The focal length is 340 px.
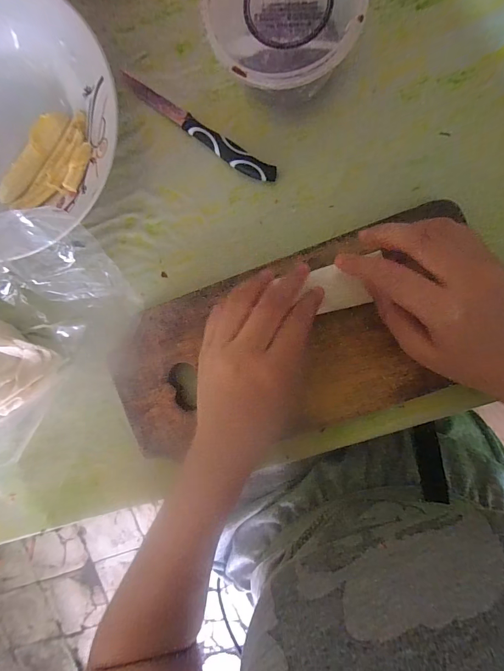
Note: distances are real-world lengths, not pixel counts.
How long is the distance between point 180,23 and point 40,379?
323 millimetres

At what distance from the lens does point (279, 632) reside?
21.9 cm

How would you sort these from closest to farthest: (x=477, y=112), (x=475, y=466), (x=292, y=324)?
(x=292, y=324)
(x=477, y=112)
(x=475, y=466)

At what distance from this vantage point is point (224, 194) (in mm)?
285

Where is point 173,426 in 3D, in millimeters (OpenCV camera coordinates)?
(-66, 76, 284)

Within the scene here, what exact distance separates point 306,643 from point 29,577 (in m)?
1.472

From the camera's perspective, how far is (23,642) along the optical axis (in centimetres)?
125.5

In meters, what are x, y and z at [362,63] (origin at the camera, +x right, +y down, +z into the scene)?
(0.087, -0.214, 0.269)

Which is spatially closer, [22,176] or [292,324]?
[292,324]

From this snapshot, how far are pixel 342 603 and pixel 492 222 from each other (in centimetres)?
29.2

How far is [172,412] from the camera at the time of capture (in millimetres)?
284

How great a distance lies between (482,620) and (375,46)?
1.268ft

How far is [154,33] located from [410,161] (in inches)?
9.26

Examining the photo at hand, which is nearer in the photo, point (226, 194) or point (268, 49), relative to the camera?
point (268, 49)

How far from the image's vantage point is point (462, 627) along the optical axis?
0.178 metres

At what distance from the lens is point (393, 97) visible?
0.270 metres

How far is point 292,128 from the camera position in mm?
276

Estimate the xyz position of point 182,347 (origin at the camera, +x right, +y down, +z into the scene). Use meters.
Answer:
(-0.057, 0.010, 0.280)

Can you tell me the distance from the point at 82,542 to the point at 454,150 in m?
1.465

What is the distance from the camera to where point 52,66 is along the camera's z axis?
26.7 centimetres

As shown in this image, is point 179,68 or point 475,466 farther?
point 475,466

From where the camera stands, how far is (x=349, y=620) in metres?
0.206

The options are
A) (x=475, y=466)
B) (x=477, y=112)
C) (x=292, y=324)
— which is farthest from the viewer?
(x=475, y=466)
